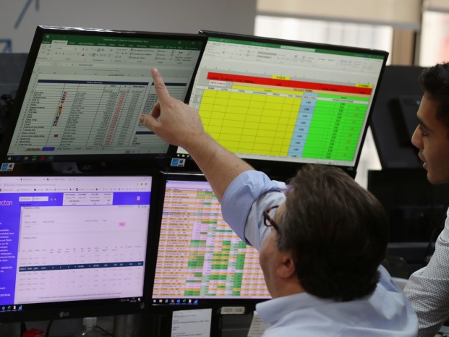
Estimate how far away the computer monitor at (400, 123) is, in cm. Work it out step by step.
Edges: (397, 65), (394, 169)
Actual span ≈ 26.2 cm
Span in the image = √((397 - 394)² + (169 - 65)²) = 104 px
Focal length ≈ 1440 px
Depth = focal length × actual span / span in the image = 1440 × 26.2 / 104 = 362.8 cm
